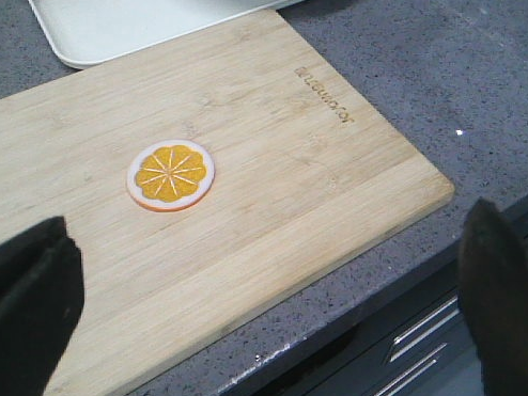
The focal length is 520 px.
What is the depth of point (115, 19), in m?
0.48
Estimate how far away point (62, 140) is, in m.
0.37
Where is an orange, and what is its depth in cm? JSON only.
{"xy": [171, 175], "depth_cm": 34.7}
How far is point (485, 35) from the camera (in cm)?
47.2
